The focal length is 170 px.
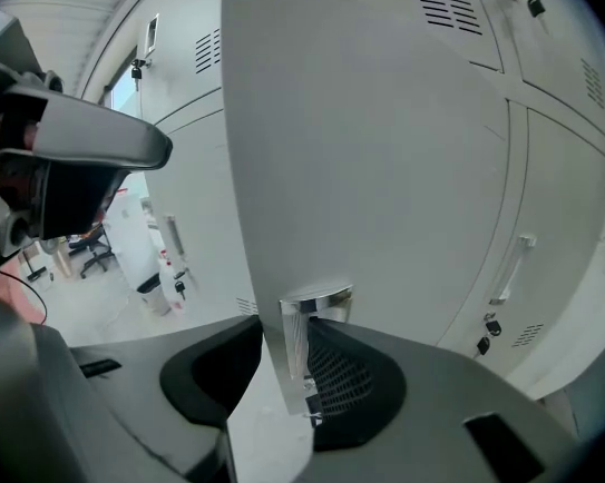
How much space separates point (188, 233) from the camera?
0.28 metres

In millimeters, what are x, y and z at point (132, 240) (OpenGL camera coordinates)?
(-1236, -15, -880)

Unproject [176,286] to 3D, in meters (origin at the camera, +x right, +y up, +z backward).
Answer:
(-0.290, -0.110, -0.326)

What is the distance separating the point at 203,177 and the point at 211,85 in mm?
130

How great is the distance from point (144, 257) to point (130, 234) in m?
0.20

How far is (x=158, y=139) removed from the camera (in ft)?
0.21

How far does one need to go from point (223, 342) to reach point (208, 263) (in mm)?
268

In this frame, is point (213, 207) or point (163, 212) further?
point (163, 212)

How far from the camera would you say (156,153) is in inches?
2.68

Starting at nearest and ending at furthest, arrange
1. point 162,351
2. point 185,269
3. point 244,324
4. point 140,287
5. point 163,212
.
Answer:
point 162,351 → point 244,324 → point 163,212 → point 185,269 → point 140,287

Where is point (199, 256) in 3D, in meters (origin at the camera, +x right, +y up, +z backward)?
(-0.200, -0.032, -0.296)

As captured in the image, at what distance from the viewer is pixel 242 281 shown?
11.13 inches

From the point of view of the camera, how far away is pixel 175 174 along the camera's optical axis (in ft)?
0.74

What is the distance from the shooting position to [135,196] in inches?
34.58

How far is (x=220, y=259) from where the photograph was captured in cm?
27.8

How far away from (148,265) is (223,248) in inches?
49.47

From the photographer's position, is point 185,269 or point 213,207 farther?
point 185,269

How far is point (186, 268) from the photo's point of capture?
335 mm

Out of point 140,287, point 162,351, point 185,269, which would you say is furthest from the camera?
point 140,287

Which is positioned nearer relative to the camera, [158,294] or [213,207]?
[213,207]

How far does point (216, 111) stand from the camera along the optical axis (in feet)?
0.53

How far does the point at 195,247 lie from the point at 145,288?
1.13 metres

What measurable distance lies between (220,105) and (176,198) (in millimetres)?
182
